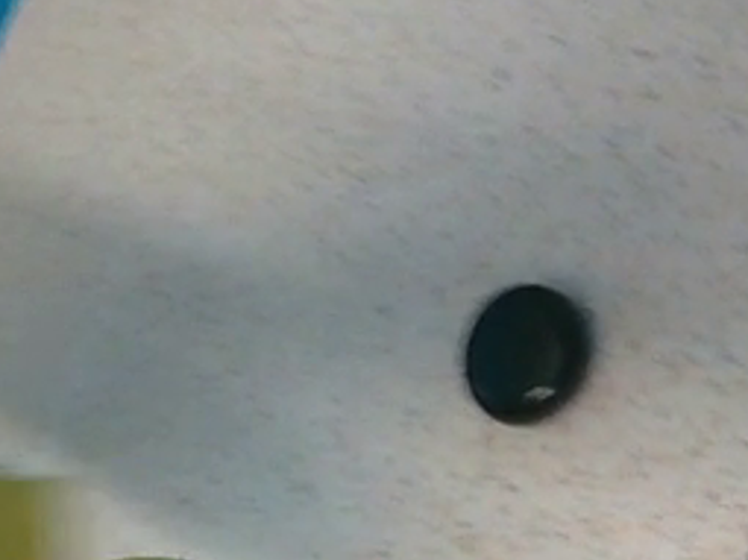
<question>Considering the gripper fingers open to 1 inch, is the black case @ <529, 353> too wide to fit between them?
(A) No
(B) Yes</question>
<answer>B</answer>
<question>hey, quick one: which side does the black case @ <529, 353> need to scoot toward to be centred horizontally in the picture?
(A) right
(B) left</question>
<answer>B</answer>
